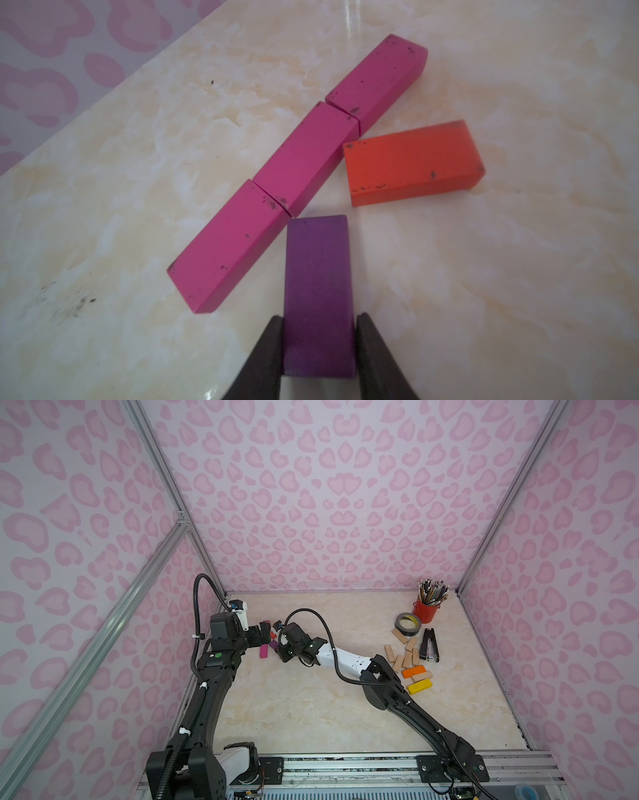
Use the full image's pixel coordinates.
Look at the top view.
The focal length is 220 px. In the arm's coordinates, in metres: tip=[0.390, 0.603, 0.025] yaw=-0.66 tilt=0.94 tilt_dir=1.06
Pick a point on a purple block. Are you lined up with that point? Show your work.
Purple block: at (317, 277)
Where the gripper would land, going straight down: (318, 328)
Gap right in the image ≈ 0.002 m
Gap up in the image ≈ 0.018 m
Image right, in the arm's axes = (cos(yaw), sin(yaw)) = (cos(-0.66), sin(-0.66)) = (0.790, -0.613)
Image up, in the arm's axes = (-sin(yaw), cos(yaw)) = (0.613, 0.790)
Move = gap right × image right + gap up × image up = 0.002 × (0.790, -0.613) + 0.018 × (0.613, 0.790) = (0.013, 0.013) m
Goal = tip + move = (0.390, 0.603) + (0.013, 0.013) = (0.403, 0.616) m
Length of the move = √(0.013² + 0.013²) = 0.018 m
Lined up (within 0.02 m)? 0.018 < 0.02, so yes
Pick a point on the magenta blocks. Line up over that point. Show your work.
Magenta blocks: at (297, 165)
Where the gripper would land, going straight down: (318, 328)
Gap right in the image ≈ -0.010 m
Gap up in the image ≈ 0.072 m
Image right, in the arm's axes = (cos(yaw), sin(yaw)) = (cos(-0.66), sin(-0.66)) = (0.790, -0.613)
Image up, in the arm's axes = (-sin(yaw), cos(yaw)) = (0.613, 0.790)
Move = gap right × image right + gap up × image up = -0.010 × (0.790, -0.613) + 0.072 × (0.613, 0.790) = (0.036, 0.063) m
Goal = tip + move = (0.390, 0.603) + (0.036, 0.063) = (0.426, 0.666) m
Length of the move = √(0.036² + 0.063²) = 0.073 m
Already lined up (within 0.02 m)? 0.073 ≥ 0.02, so no
